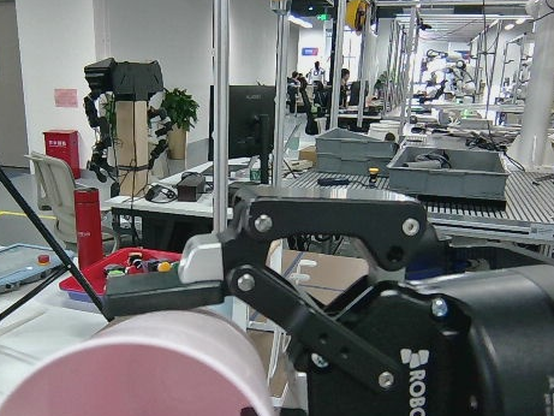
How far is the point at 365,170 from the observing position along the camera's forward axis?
2.43 meters

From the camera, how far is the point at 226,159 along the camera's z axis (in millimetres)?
1408

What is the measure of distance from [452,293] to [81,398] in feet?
0.44

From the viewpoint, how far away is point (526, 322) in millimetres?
192

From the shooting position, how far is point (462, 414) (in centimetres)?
19.1

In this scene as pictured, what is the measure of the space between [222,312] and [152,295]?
26 mm

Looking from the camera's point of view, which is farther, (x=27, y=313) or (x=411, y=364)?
(x=27, y=313)

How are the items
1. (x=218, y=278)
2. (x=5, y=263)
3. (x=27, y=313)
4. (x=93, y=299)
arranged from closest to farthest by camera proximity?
(x=218, y=278) → (x=93, y=299) → (x=27, y=313) → (x=5, y=263)

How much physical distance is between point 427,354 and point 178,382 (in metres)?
0.09

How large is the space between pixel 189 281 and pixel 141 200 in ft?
7.07

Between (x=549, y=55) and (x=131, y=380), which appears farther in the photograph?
(x=549, y=55)

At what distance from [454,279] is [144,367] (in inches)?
4.72

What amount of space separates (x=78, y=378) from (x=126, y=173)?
2.18 m

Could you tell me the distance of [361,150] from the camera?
2.42 metres

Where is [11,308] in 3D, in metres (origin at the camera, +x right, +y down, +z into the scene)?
(-0.519, 0.195, 1.048)

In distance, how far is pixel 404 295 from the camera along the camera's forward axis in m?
0.20

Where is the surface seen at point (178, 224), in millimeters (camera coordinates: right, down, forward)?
(-390, 64, 2183)

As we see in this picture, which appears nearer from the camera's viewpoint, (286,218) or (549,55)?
(286,218)

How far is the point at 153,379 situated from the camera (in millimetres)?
198

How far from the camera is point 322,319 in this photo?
185 millimetres

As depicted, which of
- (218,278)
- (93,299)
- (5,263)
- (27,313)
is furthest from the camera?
(5,263)

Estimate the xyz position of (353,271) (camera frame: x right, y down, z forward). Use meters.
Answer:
(0.181, 0.150, 1.328)

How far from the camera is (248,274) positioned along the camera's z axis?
0.18m
